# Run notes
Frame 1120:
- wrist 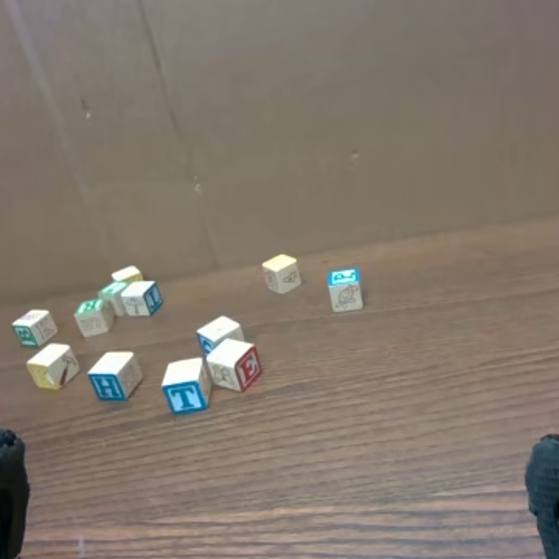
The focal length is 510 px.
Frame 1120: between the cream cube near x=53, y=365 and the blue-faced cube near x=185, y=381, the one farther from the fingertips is the cream cube.
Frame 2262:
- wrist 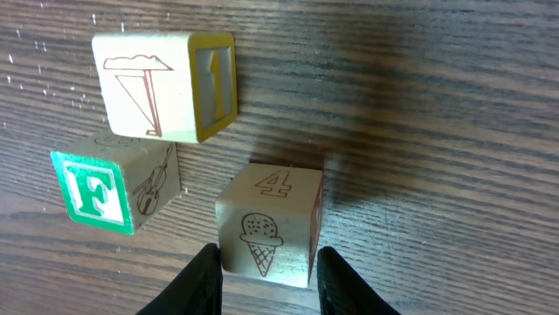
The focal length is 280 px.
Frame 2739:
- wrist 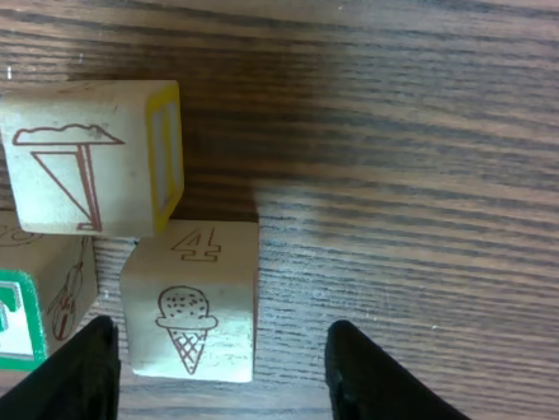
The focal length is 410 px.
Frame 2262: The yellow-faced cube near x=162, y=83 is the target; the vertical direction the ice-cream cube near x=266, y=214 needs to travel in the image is up.
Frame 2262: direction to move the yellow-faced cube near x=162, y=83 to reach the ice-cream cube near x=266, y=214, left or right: right
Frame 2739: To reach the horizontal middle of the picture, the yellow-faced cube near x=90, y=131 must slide right.
